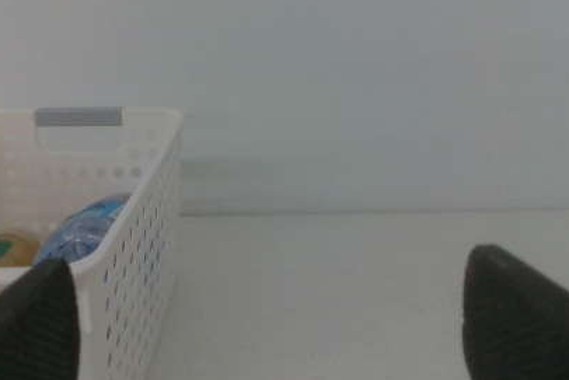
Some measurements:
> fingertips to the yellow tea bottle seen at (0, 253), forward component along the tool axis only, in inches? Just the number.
12.9
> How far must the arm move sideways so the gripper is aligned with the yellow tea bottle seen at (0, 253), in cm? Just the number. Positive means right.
-19.8
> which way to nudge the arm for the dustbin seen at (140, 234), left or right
left
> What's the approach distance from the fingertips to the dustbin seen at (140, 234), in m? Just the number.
0.226
